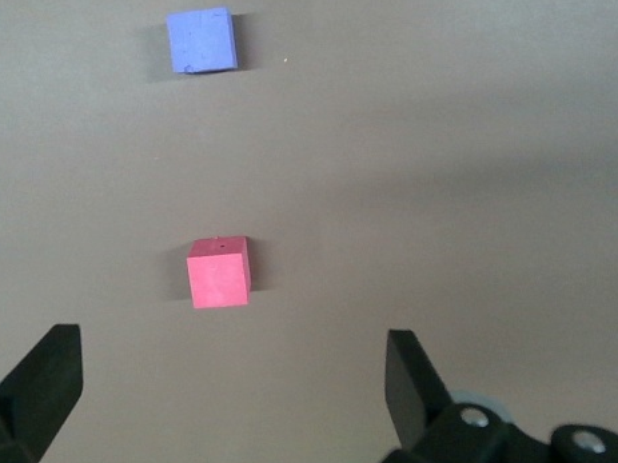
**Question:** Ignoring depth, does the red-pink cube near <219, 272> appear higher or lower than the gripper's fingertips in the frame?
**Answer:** higher

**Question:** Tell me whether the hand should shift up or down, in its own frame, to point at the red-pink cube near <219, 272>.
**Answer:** down

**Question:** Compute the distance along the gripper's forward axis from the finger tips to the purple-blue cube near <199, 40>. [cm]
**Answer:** approximately 36.4 cm

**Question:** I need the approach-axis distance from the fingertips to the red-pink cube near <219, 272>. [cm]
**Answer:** approximately 38.3 cm

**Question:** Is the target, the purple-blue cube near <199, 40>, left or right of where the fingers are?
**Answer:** left

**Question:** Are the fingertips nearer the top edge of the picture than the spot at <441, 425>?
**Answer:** yes

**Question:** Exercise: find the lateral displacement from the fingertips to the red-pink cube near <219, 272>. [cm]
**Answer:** left by 4.1 cm

